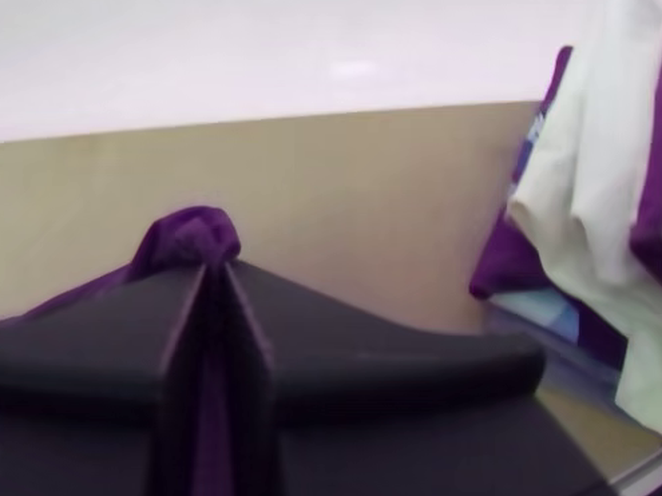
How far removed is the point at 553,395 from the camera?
0.746ft

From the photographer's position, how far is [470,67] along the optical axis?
1.002 feet

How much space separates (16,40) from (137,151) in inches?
5.59

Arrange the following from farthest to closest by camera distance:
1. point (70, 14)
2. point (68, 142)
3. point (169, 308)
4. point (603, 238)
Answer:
point (68, 142) → point (70, 14) → point (603, 238) → point (169, 308)

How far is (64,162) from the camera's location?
304mm

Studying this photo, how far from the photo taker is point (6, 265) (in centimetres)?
27.7

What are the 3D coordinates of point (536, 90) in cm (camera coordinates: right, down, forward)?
(15.4, -10.2, 29.5)

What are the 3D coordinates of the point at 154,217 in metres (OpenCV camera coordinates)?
(-0.114, -0.018, 0.282)

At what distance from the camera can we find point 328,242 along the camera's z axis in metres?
0.27

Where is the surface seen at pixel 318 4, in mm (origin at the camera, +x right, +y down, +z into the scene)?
(-2, -154, 266)

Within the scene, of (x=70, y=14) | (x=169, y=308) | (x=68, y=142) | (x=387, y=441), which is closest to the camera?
(x=387, y=441)

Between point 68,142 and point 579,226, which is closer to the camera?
point 579,226

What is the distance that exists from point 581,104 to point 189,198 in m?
0.23

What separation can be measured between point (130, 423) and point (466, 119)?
289 mm

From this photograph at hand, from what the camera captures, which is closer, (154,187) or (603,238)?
(603,238)

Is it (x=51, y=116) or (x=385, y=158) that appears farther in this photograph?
(x=51, y=116)

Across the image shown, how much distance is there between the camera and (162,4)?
25.9 cm

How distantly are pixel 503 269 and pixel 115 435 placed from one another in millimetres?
210

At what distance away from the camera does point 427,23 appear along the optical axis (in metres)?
0.28

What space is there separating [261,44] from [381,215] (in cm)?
14.6

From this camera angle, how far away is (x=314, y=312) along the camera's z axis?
0.07 metres

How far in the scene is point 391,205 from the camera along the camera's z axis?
0.896 feet

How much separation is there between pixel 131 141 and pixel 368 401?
0.31m
